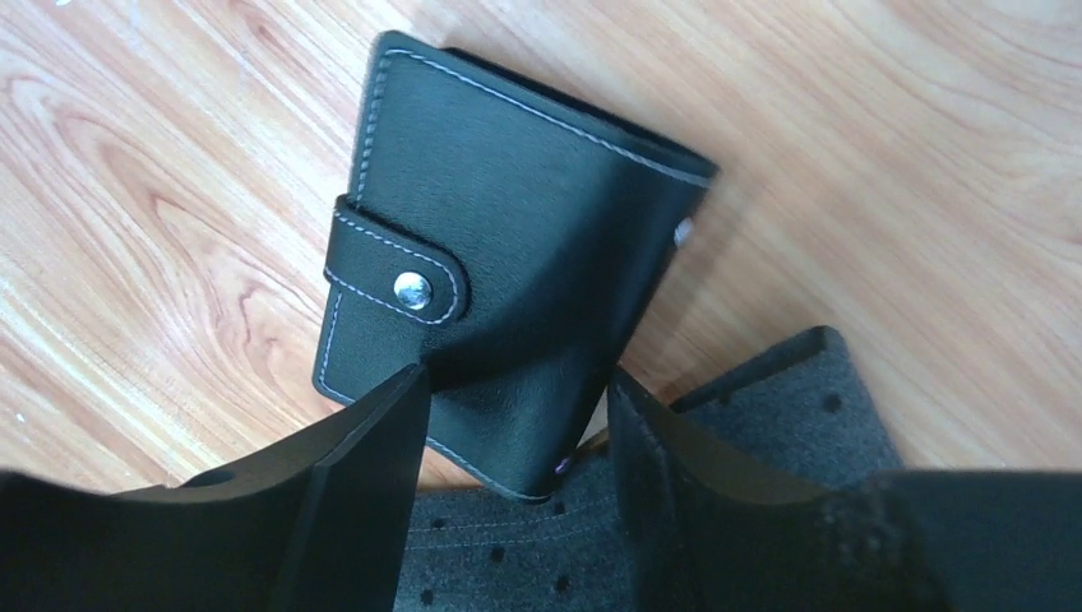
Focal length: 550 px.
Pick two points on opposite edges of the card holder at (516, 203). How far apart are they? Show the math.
Real size ≈ 7.6 cm
Edge pixels: (346, 195), (628, 338)
Size in pixels = √((628 − 346)² + (338 − 195)²) = 316 px
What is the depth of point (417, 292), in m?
0.134
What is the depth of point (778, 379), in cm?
12.1
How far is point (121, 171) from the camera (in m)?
0.170
